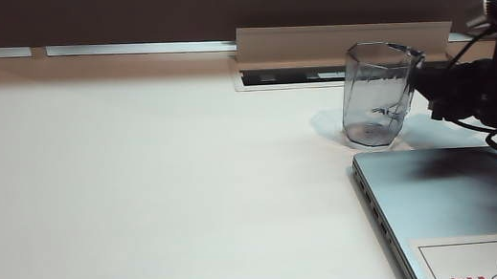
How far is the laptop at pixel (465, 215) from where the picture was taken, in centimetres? About 39.6 centimetres.
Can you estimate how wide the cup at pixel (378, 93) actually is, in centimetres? About 7.6 centimetres.
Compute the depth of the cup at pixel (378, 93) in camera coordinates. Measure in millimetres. About 471 millimetres.
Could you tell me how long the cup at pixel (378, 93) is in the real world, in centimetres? About 12.2 centimetres.
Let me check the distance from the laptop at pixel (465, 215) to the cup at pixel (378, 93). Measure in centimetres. About 15.5 centimetres.
